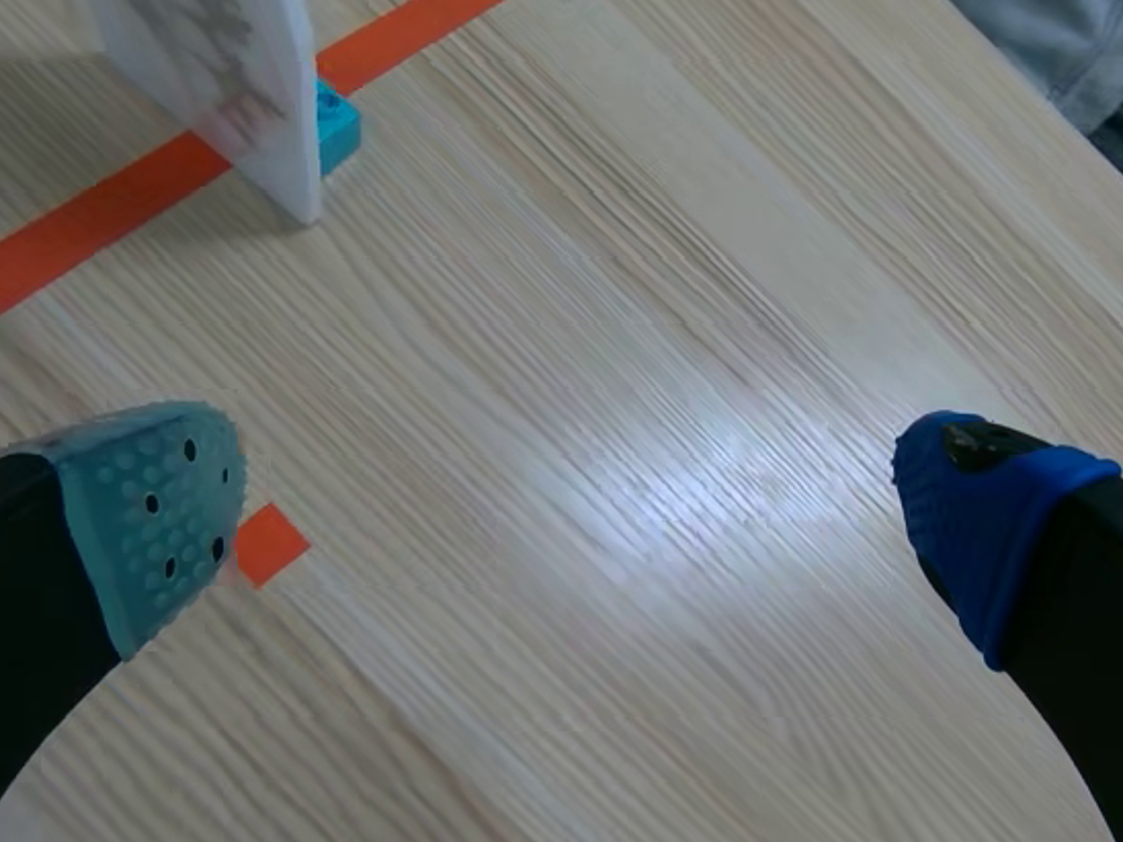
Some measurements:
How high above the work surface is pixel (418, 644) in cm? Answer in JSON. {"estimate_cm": 0.0}
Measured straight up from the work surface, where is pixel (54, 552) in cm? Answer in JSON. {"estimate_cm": 17.2}
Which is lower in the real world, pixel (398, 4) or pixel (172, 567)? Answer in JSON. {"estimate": "pixel (398, 4)"}
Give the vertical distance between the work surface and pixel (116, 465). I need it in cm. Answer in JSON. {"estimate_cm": 16.9}
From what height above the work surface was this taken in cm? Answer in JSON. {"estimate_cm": 26.7}
